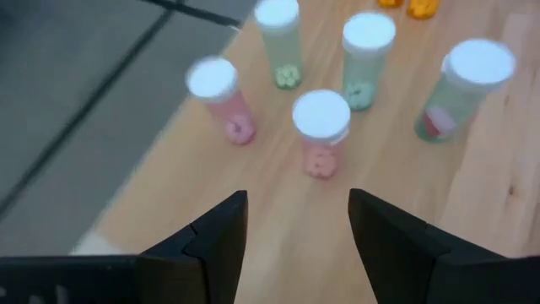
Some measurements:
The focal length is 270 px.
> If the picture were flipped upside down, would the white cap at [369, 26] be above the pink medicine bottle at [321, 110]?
no
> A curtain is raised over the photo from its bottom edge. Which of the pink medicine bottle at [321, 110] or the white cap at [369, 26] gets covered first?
the pink medicine bottle
